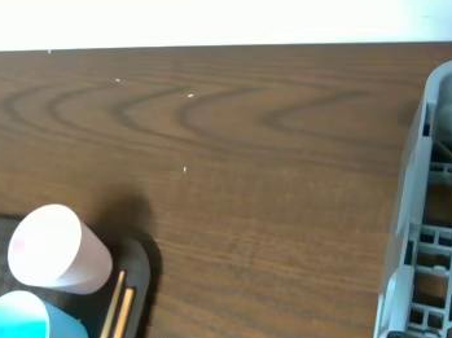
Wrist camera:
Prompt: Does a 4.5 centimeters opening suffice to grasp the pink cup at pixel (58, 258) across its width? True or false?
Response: False

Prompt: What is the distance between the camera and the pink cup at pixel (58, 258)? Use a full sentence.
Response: The camera is separated from the pink cup at pixel (58, 258) by 383 millimeters.

